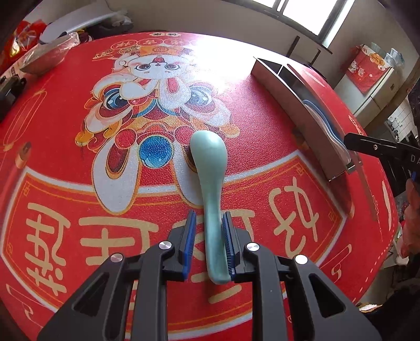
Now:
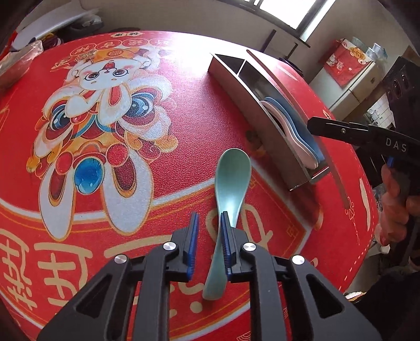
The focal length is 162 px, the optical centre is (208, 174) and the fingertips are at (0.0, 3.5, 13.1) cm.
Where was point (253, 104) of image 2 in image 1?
[296, 104]
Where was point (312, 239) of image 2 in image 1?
[347, 227]
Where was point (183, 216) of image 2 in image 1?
[250, 193]
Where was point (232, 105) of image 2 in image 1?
[276, 104]
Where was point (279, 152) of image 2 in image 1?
[320, 147]
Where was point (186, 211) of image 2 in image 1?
[252, 189]
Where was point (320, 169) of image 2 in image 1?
[351, 165]
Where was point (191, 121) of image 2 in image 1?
[247, 114]
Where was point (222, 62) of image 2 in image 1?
[266, 66]
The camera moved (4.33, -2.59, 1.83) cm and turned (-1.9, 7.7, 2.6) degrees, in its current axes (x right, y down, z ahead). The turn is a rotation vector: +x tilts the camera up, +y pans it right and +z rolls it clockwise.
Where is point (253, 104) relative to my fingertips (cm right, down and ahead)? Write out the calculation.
In image 1: (296, 104)
Lens distortion: too large to triangulate
Estimated depth: about 20.5 cm
Right of the camera: about 6.3 cm
Down from the camera: about -9.8 cm
Offset = (right, down, depth) - fingertips = (6.3, -9.8, 20.5) - (0.0, 3.5, 13.1) = (6.3, -13.3, 7.4) cm
Between the fingers? no
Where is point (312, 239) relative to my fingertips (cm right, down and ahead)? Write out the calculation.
In image 1: (347, 227)
Lens distortion: significant, but it mostly cancels in the depth
With the camera's turn undone = (347, 227) rotated by (1.9, -7.7, -2.6) degrees = (314, 211)
Disparity in y = 211 - 239 = -28 px
Pixels from centre = 211 - 174 = 37 px
Depth = (focal length * move down - pixels from centre * move ahead) / disparity = (162 * (-2.59) - 37 * 1.83) / (-28) = (-419.58 - 67.71) / (-28) = -487.29 / (-28) = 17.4 cm
Right of the camera: about 14.1 cm
Down from the camera: about 8.9 cm
Offset = (right, down, depth) - fingertips = (14.1, 8.9, 17.4) - (0.0, 3.5, 13.1) = (14.1, 5.4, 4.3) cm
Between the fingers? no
